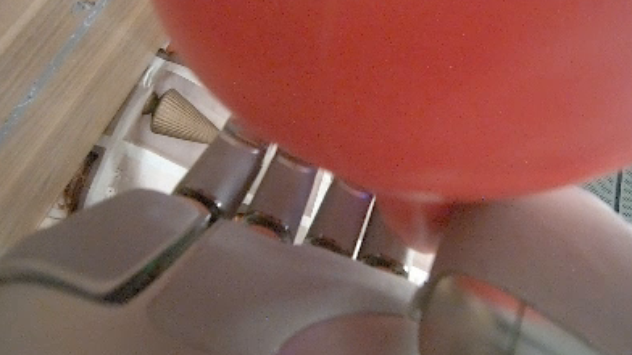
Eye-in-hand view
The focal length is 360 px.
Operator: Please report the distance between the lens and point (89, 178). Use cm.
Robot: 58.9 cm
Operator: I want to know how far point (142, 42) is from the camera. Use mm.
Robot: 549 mm
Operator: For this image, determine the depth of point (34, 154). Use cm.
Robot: 41.5 cm
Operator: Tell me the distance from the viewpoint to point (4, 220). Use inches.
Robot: 17.1 in
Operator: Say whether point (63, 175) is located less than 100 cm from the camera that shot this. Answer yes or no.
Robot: yes
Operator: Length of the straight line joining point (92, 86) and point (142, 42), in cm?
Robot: 12.0 cm
